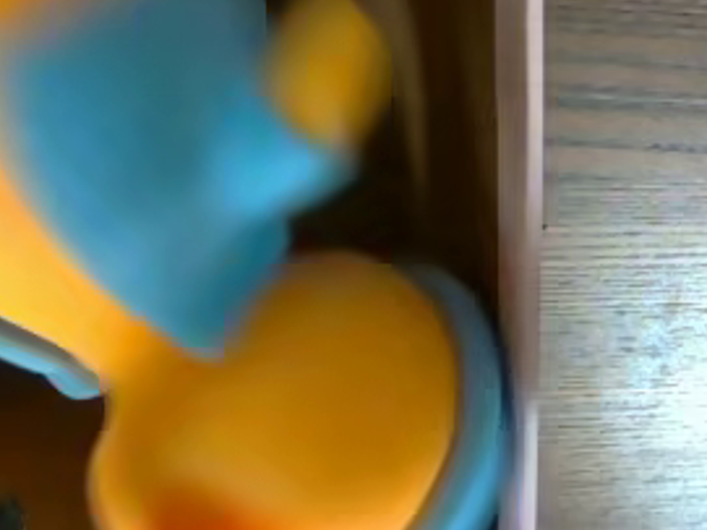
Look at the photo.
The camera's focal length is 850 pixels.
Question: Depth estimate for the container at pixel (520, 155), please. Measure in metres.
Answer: Roughly 0.099 metres.

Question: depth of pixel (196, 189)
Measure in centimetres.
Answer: 12.1 centimetres, roughly.

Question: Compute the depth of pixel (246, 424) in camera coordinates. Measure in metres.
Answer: 0.114 metres, roughly.

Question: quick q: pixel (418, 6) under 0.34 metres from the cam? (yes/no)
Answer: yes

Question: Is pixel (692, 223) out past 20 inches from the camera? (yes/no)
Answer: no

